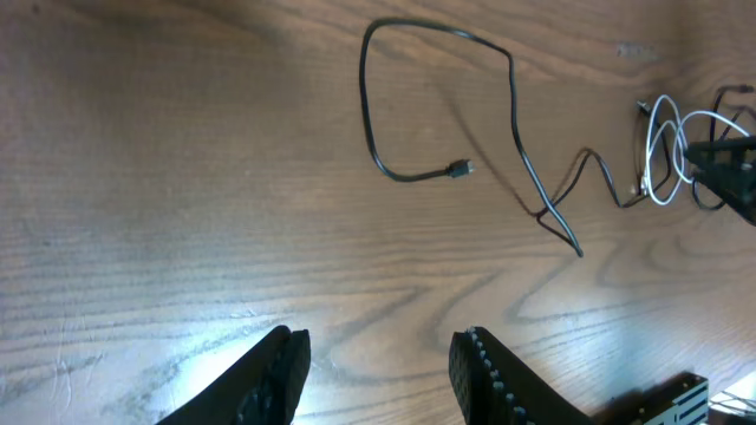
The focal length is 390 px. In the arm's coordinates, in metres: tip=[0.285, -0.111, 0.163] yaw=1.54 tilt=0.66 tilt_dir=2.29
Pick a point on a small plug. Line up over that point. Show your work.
Small plug: pixel (461, 167)
Where the gripper would land: (245, 259)
Offset right in the picture: about 0.172 m
Offset up in the picture: about 0.068 m
Picture right, in the arm's axes = (cos(yaw), sin(yaw)) = (cos(1.54), sin(1.54)) = (0.031, 1.000)
Picture up, in the arm's axes = (-sin(yaw), cos(yaw)) = (-1.000, 0.031)
Move = offset right * picture right + offset up * picture up = 0.172 * (0.031, 1.000) + 0.068 * (-1.000, 0.031) = (-0.063, 0.174) m
Target = tip + move = (0.285, -0.111) + (-0.063, 0.174) = (0.222, 0.063) m
Distance to move = sqrt((-0.063)^2 + 0.174^2) = 0.185 m
Lined up already (within 0.02 m)? 0.185 >= 0.02, so no
